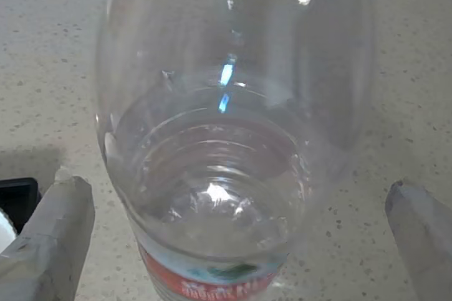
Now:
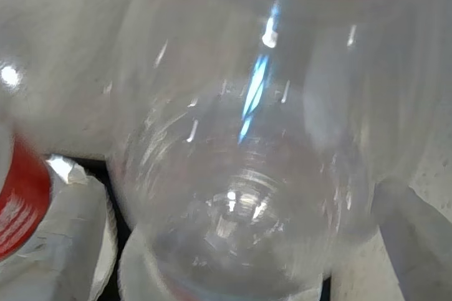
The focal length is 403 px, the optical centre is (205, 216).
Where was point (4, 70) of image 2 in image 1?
out of view
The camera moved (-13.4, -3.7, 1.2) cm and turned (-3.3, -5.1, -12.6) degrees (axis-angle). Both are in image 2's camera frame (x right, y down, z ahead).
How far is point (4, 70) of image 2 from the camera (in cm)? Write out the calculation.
Same point in image 1: out of view, so can't triangulate
Depth ≈ 27.5 cm
